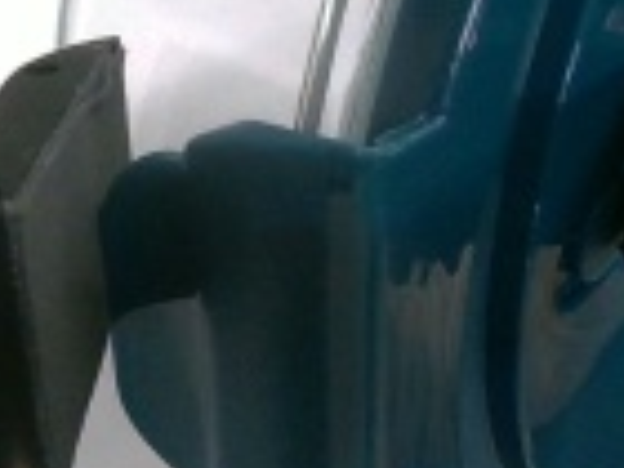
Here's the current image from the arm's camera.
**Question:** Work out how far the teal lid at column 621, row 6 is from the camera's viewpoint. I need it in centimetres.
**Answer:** 10.0 centimetres.

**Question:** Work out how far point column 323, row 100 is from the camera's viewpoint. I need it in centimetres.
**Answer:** 9.0 centimetres.

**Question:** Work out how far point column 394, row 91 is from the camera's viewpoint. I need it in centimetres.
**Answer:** 8.6 centimetres.

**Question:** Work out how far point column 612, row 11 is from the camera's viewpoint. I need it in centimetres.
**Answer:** 9.9 centimetres.

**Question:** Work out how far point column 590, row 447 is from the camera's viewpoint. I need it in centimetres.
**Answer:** 15.0 centimetres.

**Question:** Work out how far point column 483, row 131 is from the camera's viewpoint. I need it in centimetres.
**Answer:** 8.8 centimetres.

